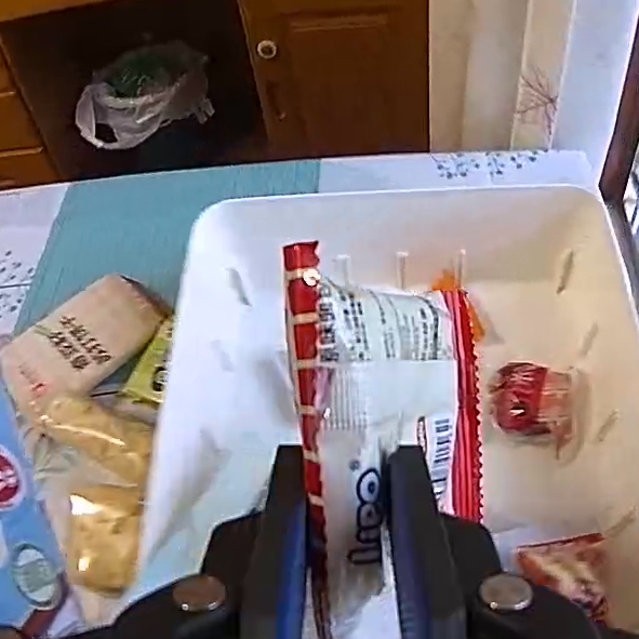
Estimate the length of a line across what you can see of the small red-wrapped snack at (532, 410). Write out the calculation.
Real size ≈ 4.1 cm
Edges: (527, 437), (543, 366)
Apparent size = √((543 − 527)² + (437 − 366)²) = 73 px
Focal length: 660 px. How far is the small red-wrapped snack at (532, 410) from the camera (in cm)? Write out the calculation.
Depth = focal length × real size / apparent size = 660 × 4.1 / 73 = 37.1 cm
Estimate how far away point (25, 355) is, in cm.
38.8
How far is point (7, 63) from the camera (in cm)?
112.3
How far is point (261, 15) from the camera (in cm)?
104.2
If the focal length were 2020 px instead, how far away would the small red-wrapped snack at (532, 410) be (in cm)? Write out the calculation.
Depth = focal length × real size / apparent size = 2020 × 4.1 / 73 = 113.5 cm
